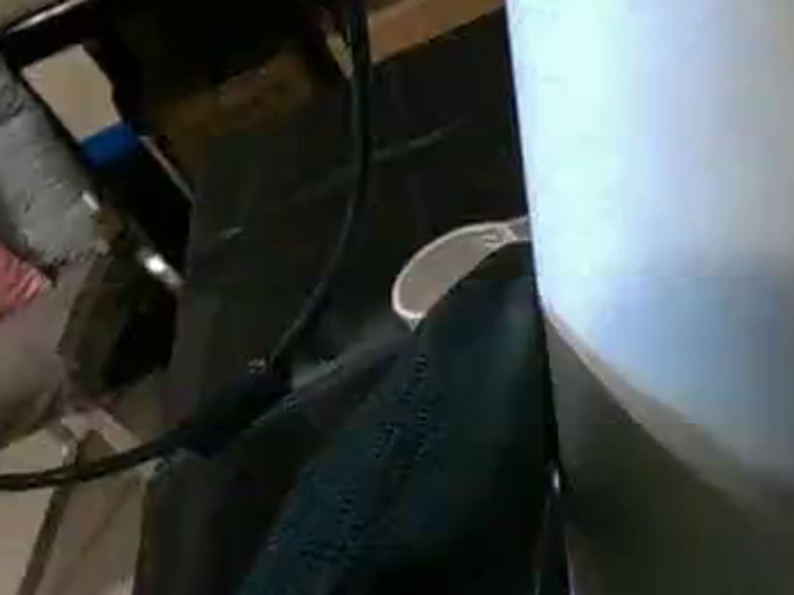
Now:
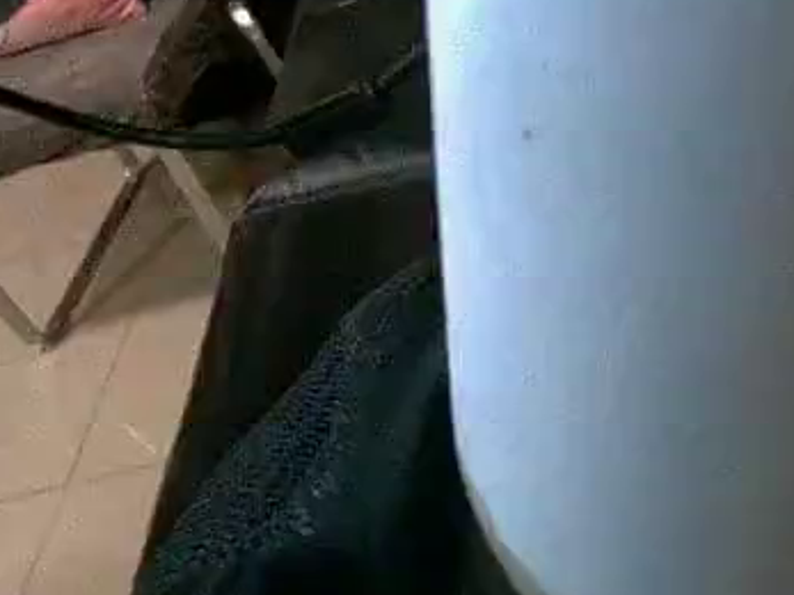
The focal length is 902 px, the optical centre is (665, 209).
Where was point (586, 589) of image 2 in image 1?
out of view
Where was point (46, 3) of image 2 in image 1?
out of view
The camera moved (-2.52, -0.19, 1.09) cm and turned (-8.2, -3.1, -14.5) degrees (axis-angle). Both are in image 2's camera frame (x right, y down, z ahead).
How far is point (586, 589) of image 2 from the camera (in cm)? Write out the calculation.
Same point in image 1: out of view, so can't triangulate
Depth ~ 6.9 cm
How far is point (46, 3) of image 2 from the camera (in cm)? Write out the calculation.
Same point in image 1: out of view, so can't triangulate
Depth ~ 113.1 cm
